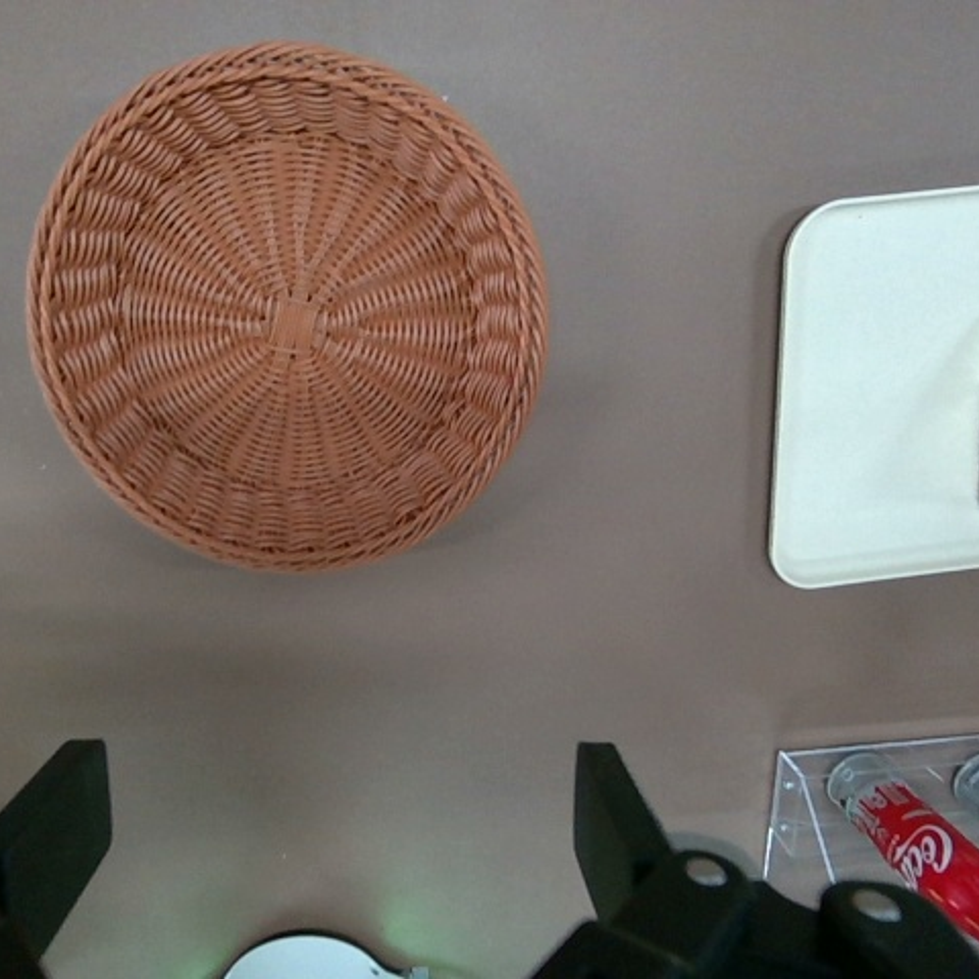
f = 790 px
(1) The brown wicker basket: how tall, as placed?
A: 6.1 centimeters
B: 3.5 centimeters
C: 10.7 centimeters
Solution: A
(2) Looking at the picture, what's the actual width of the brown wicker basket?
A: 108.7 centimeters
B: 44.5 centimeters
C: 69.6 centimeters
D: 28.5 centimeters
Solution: D
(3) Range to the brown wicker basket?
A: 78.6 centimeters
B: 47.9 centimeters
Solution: B
